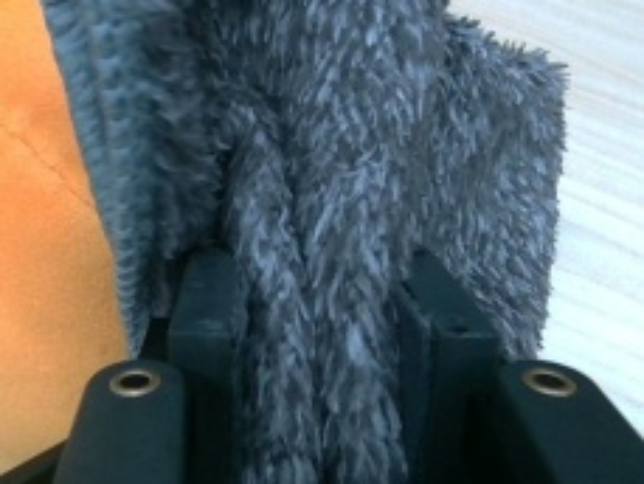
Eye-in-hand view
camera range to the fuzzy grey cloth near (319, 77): 9.2 cm.
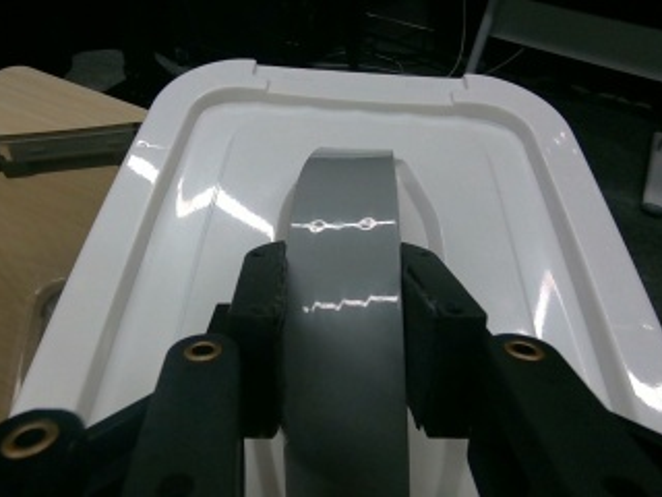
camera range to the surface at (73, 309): 12.0 cm.
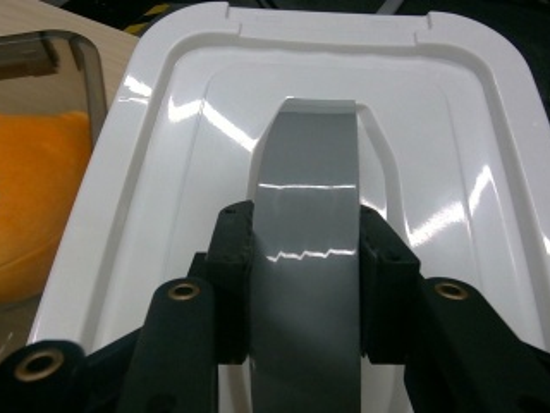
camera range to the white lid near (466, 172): 13.9 cm.
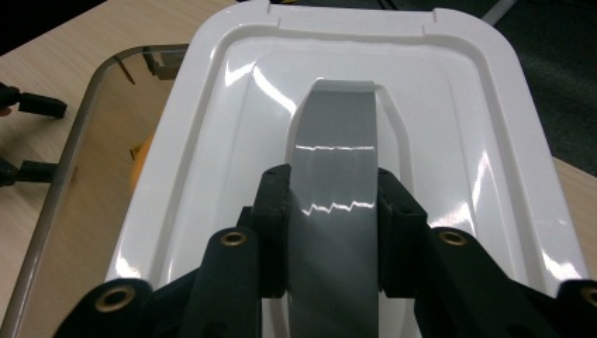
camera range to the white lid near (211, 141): 13.5 cm.
